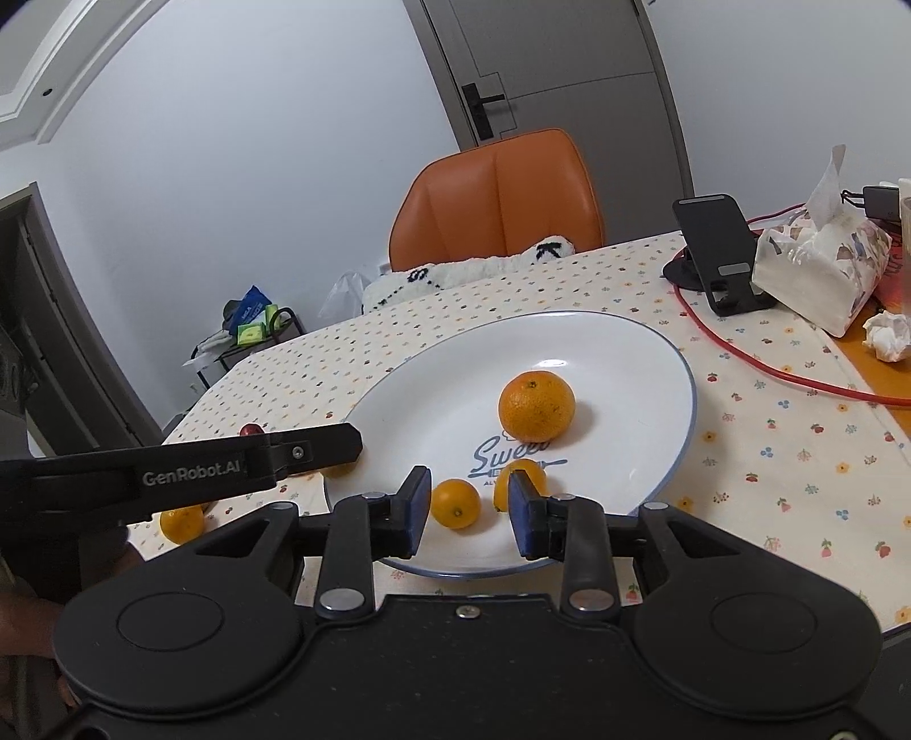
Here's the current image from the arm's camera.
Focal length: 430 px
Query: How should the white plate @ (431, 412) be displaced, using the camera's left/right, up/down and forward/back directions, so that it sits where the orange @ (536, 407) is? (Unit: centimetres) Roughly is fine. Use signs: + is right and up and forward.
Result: +6, +1, -7
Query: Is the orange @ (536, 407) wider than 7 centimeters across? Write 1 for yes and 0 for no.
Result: 0
